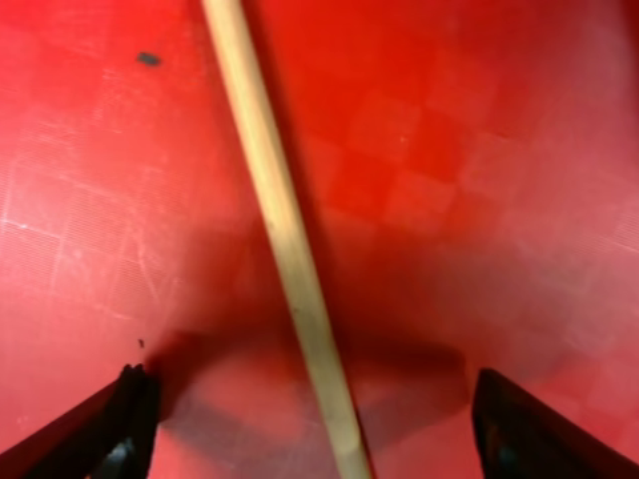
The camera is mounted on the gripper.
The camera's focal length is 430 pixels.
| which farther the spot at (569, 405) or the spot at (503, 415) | spot at (569, 405) |
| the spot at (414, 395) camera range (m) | 0.10 |
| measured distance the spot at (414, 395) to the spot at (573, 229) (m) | 0.05 |
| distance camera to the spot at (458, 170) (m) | 0.09 |
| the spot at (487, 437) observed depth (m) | 0.09 |
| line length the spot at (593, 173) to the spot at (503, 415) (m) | 0.05 |
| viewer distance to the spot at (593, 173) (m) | 0.09 |
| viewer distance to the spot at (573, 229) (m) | 0.09 |
